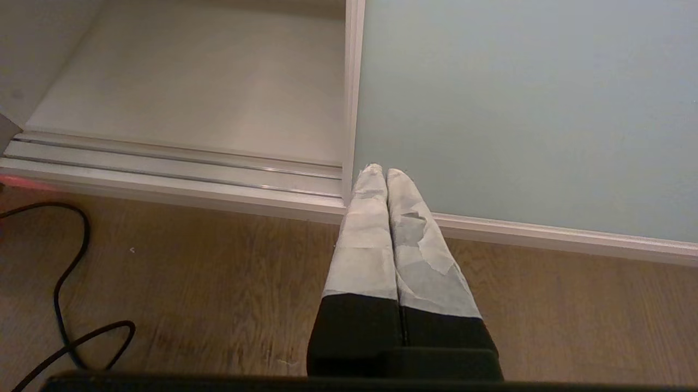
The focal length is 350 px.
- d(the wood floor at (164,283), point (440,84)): 0.62 metres
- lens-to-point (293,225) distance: 0.74 metres
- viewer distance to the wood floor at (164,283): 0.68 metres
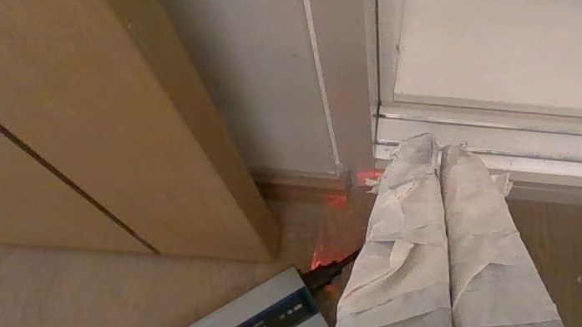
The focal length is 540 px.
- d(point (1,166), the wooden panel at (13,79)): 0.18 metres
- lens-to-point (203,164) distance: 0.47 metres
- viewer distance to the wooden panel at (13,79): 0.39 metres
